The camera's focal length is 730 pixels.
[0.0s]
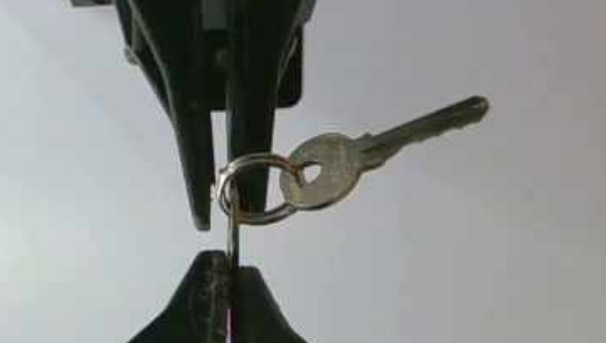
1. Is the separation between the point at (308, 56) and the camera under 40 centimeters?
no
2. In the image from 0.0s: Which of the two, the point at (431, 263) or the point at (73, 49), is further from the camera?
point at (73, 49)
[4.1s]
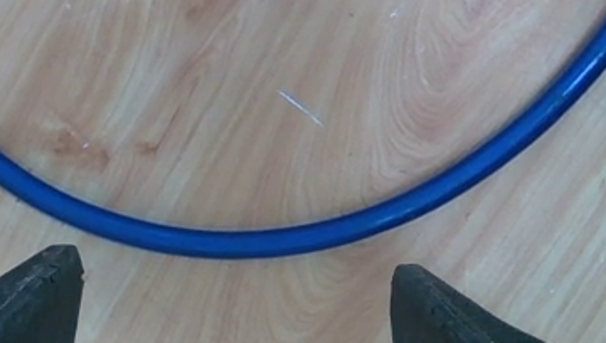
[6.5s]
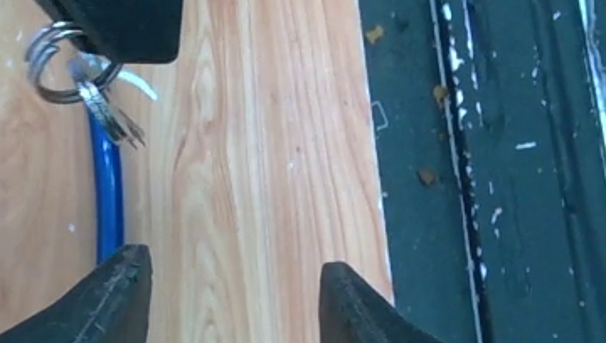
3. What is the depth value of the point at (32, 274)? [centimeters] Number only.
31.4
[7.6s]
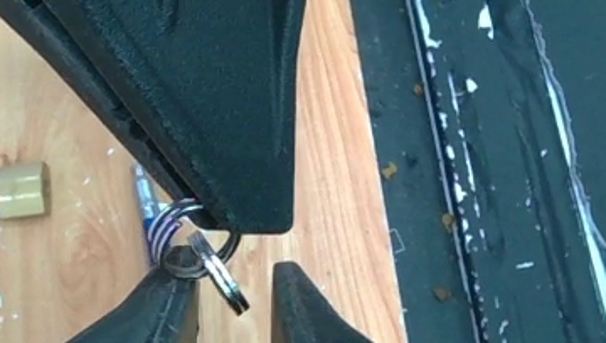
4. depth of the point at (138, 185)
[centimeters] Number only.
38.9
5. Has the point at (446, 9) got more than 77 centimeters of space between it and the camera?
no
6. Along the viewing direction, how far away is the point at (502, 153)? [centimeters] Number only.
40.9
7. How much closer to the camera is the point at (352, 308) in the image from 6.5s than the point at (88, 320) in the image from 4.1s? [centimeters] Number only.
19.3
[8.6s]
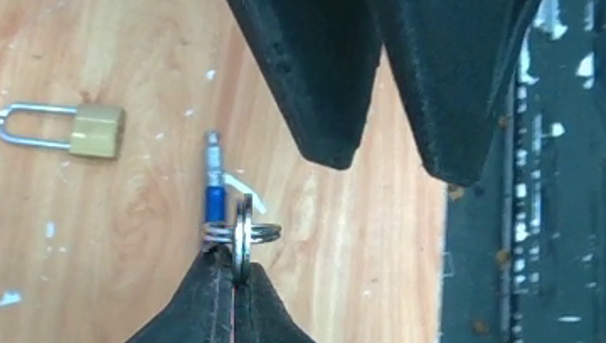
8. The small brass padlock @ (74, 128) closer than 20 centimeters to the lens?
no
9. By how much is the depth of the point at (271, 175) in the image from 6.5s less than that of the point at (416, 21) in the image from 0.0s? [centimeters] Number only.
43.1
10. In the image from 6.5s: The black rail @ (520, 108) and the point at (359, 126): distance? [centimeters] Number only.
7.4
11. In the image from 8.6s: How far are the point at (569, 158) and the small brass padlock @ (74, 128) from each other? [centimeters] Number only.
27.4
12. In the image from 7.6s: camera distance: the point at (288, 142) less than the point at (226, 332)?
yes
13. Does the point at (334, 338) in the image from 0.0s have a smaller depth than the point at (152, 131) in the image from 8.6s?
no
